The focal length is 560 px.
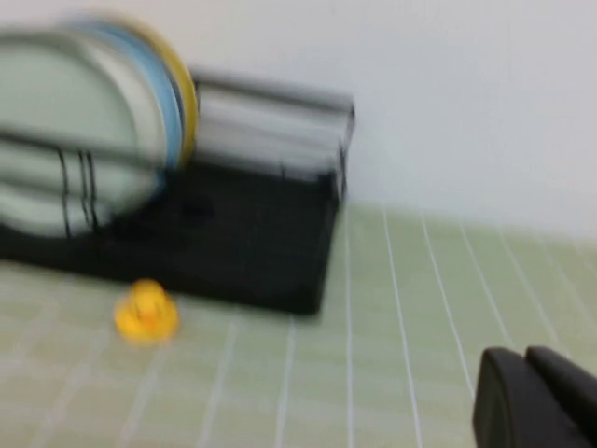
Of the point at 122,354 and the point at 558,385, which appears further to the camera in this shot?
the point at 122,354

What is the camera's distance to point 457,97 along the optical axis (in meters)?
0.673

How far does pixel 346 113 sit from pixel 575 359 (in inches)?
14.48

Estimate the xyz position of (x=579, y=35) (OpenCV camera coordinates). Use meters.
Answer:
(0.312, -0.221, 0.628)

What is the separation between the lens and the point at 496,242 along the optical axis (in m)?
0.686

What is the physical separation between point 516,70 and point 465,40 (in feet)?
0.227

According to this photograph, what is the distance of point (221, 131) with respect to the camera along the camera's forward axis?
72.3cm

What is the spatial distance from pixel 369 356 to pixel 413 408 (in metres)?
0.058

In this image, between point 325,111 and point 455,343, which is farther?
point 325,111

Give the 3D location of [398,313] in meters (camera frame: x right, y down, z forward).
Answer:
(0.095, 0.072, 0.526)

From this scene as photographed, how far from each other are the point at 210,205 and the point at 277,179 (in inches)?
4.47

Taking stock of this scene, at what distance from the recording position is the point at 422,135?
698 millimetres

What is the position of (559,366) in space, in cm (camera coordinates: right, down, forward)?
(4.8, 2.4, 10.5)

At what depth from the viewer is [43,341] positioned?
41.9cm

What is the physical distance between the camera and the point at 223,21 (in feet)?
2.145

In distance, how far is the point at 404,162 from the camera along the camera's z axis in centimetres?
71.4

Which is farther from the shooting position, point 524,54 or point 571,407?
point 524,54

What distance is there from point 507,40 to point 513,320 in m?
0.314

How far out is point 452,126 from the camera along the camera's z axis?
68.9 cm

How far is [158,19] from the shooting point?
65.9 cm

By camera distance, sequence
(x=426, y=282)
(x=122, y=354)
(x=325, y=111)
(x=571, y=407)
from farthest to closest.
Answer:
(x=325, y=111), (x=426, y=282), (x=122, y=354), (x=571, y=407)

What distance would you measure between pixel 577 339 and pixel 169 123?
43.2cm

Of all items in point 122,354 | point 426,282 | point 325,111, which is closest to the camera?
point 122,354
